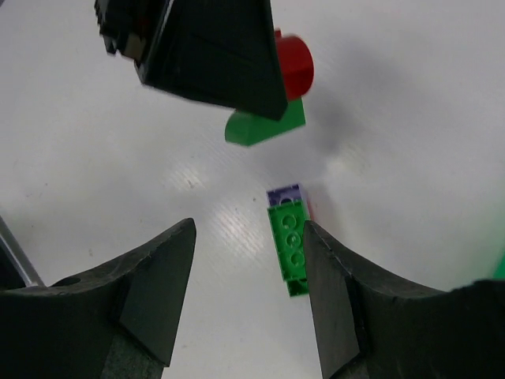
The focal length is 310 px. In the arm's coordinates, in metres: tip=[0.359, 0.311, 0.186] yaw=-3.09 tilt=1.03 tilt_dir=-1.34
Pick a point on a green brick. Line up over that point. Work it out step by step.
Green brick: pixel (290, 249)
Where the gripper would land: (294, 227)
Error right in the picture ~ -0.004 m
Error up in the picture ~ -0.018 m
Picture right, in the arm's axes = (cos(yaw), sin(yaw)) = (cos(-3.09), sin(-3.09)) = (-0.999, -0.052)
Picture up, in the arm's axes = (-sin(yaw), cos(yaw)) = (0.052, -0.999)
Move = error right * picture right + error up * picture up = -0.004 * (-0.999, -0.052) + (-0.018) * (0.052, -0.999) = (0.003, 0.018) m
Target = tip + move = (0.359, 0.311) + (0.003, 0.018) = (0.362, 0.329) m
Distance to move = sqrt(0.003**2 + 0.018**2) = 0.018 m
Already lined up (within 0.02 m)? 0.018 < 0.02, so yes
